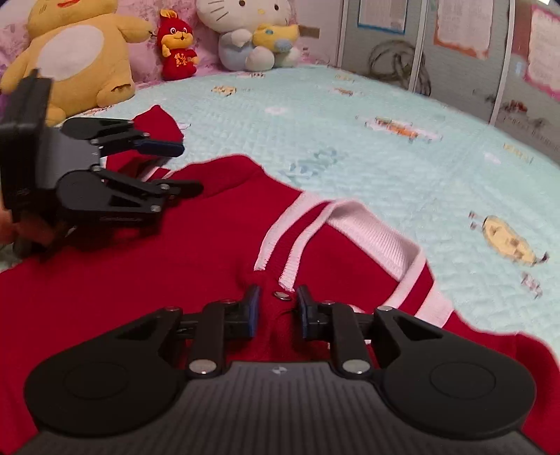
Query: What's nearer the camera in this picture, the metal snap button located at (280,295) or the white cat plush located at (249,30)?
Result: the metal snap button
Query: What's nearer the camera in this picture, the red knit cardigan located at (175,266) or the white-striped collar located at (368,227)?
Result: the red knit cardigan
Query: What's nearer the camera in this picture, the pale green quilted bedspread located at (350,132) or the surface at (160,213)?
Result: the surface at (160,213)
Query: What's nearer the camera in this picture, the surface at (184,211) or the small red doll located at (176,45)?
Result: the surface at (184,211)
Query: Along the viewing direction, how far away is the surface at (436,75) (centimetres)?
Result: 142.8 centimetres
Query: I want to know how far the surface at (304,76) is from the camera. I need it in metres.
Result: 0.880 metres
